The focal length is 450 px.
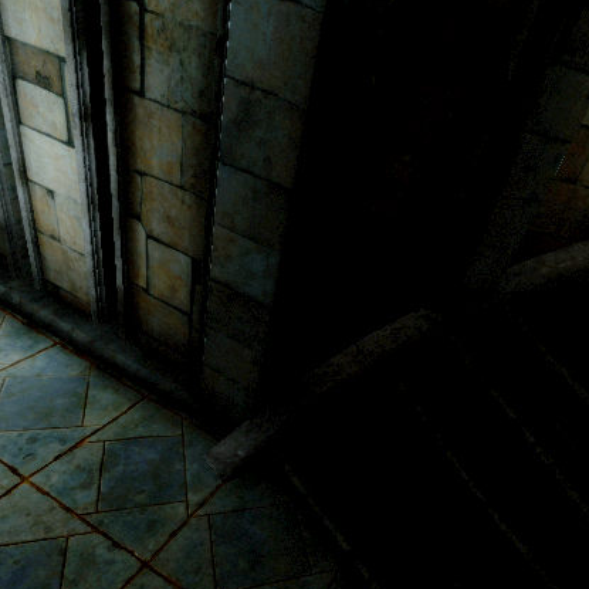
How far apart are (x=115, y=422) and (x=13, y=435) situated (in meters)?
0.59

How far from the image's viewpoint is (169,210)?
10.4ft

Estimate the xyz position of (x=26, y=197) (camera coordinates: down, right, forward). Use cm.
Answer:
(-69, -200, 387)

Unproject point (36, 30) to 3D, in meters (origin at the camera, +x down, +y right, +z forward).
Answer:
(-1.56, -1.53, 3.20)

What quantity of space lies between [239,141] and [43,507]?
235cm

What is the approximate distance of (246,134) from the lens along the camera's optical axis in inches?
95.1

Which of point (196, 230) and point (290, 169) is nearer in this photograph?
point (290, 169)

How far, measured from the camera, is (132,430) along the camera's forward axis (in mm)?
3292

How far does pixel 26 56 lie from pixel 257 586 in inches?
141

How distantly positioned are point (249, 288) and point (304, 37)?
4.28 feet

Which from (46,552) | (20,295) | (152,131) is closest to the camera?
(46,552)

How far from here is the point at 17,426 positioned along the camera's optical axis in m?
3.19

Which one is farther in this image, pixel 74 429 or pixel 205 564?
pixel 74 429

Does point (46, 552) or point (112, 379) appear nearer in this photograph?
point (46, 552)

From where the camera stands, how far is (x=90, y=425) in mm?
3284

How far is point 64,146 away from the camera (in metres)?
3.47

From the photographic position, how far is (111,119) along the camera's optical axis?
308cm

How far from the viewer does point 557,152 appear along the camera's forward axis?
273cm

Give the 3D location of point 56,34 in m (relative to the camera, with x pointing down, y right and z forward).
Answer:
(-1.51, -1.38, 3.12)

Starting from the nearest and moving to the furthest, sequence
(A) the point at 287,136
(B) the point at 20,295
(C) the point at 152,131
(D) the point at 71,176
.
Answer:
(A) the point at 287,136, (C) the point at 152,131, (D) the point at 71,176, (B) the point at 20,295

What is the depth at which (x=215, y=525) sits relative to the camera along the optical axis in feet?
9.01

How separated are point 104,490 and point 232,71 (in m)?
2.48

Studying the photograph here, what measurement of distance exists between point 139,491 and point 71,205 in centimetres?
213
